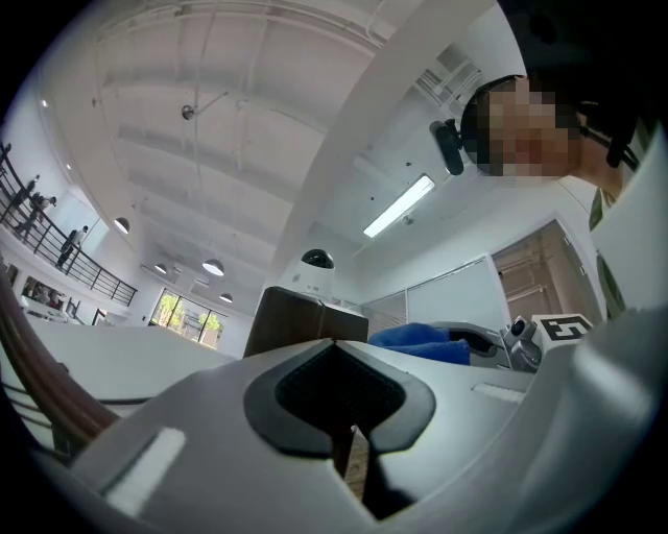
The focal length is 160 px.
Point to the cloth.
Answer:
[424, 339]

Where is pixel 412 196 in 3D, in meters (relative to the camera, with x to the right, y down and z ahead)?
(0.980, -0.858, 1.762)

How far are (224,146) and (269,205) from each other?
130.9 cm

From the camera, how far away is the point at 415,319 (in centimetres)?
224.7

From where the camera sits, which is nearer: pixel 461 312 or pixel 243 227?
pixel 461 312

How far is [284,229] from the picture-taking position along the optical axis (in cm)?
140.9

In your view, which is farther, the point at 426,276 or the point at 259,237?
the point at 259,237

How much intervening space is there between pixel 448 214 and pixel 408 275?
129.0 cm

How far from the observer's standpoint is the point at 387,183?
2363 millimetres

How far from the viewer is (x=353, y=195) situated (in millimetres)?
2721

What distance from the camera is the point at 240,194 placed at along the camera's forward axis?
2590 millimetres

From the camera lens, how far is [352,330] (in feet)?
0.685

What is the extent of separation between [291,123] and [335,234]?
2.407 meters

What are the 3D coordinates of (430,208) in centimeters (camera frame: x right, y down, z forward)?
(166.5, -99.0, 239.9)

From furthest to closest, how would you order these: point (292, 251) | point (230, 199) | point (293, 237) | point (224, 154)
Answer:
point (230, 199), point (224, 154), point (292, 251), point (293, 237)

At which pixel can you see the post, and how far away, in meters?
[304,323], 0.176 meters

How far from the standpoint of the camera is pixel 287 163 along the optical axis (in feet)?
7.247

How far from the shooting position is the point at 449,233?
2219 mm

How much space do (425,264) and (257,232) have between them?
355.7 cm
